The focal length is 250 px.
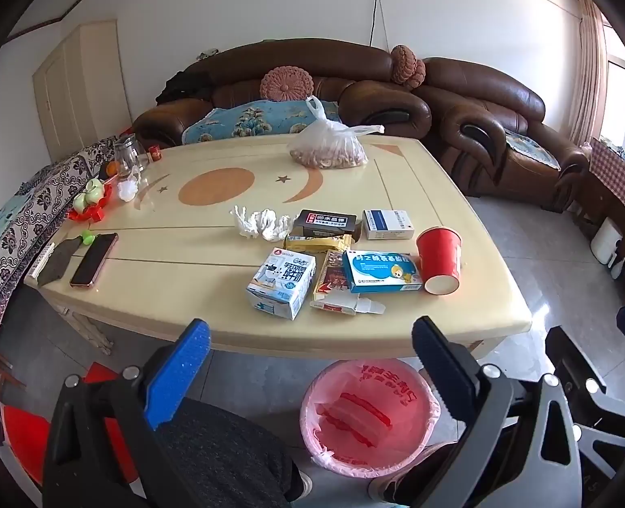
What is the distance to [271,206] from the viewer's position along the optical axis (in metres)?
0.51

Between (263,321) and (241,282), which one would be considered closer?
(263,321)

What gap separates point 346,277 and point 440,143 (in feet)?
4.28

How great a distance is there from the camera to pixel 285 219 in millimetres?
445

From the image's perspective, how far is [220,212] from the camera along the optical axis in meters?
0.50

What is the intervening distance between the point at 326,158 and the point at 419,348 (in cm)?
59.6

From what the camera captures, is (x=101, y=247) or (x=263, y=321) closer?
(x=263, y=321)

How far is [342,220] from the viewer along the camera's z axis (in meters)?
0.42

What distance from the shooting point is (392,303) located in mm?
331

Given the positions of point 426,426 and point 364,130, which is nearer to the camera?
point 426,426

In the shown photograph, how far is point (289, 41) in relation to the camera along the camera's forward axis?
1334 mm

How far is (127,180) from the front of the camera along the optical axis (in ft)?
1.80

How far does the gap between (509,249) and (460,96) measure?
43.37 inches

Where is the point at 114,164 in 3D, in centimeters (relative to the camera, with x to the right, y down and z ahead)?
(-76.3, -34.1, 68.7)

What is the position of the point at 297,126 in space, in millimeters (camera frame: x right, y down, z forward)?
(-79, -656, 1164)

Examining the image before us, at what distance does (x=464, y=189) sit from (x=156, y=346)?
1828mm

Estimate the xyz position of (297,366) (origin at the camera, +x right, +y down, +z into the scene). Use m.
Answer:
(-0.045, 0.349, 0.718)

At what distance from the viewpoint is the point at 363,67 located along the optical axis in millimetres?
1368

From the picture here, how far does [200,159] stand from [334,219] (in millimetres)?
579

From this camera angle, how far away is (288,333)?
1.006ft

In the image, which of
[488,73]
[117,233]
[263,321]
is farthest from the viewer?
[488,73]

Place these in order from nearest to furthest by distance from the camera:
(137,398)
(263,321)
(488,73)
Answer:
(137,398) < (263,321) < (488,73)

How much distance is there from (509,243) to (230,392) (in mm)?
1477
